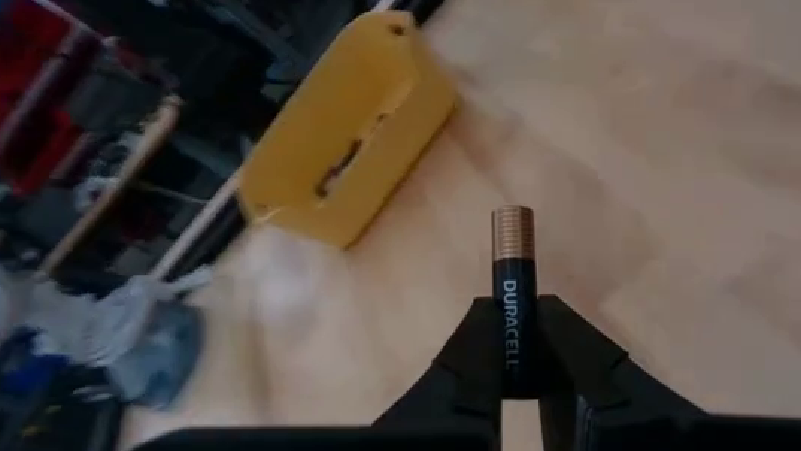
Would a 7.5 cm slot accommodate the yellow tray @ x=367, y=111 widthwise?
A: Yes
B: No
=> B
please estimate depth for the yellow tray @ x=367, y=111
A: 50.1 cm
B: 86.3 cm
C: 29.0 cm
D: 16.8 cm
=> A
